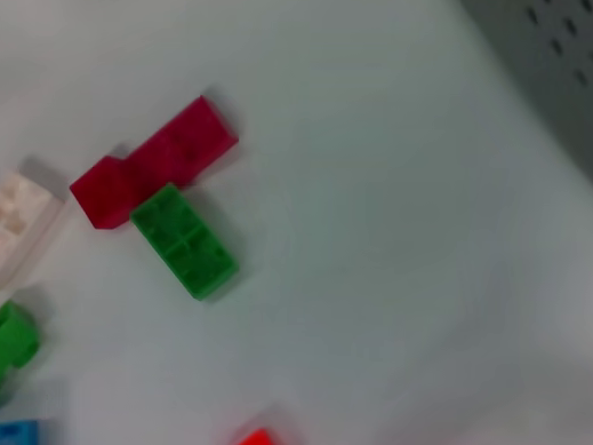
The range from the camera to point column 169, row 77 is 22.6 cm.
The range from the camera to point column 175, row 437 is 20.2 cm.
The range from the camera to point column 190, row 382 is 20.5 cm.
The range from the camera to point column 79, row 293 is 21.2 cm.
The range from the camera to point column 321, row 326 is 20.8 cm.
